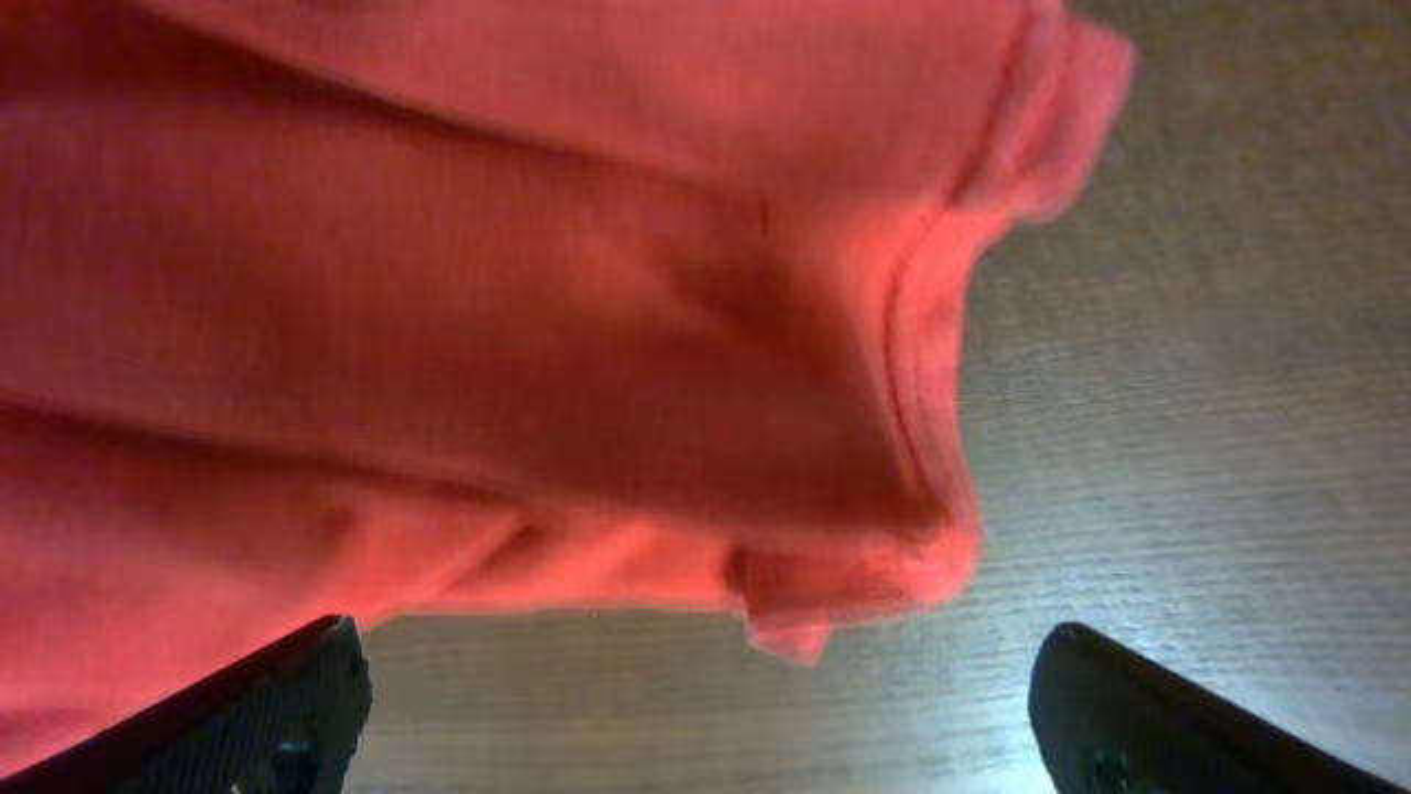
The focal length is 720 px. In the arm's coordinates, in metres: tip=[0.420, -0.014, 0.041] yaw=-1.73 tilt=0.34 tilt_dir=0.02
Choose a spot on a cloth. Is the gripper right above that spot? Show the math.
Cloth: at (481, 276)
Spot straight below the gripper: (714, 549)
Offset right in the picture ~ -0.045 m
Offset up in the picture ~ 0.054 m
Picture right, in the arm's axes = (cos(yaw), sin(yaw)) = (cos(-1.73), sin(-1.73)) = (-0.159, -0.987)
Picture up, in the arm's axes = (-sin(yaw), cos(yaw)) = (0.987, -0.159)
Move = offset right * picture right + offset up * picture up = -0.045 * (-0.159, -0.987) + 0.054 * (0.987, -0.159) = (0.060, 0.036) m
New position = tip + move = (0.420, -0.014) + (0.060, 0.036) = (0.480, 0.022) m
Distance to move = sqrt(0.060**2 + 0.036**2) = 0.070 m
Lined up (within 0.02 m)? 0.070 >= 0.02, so no
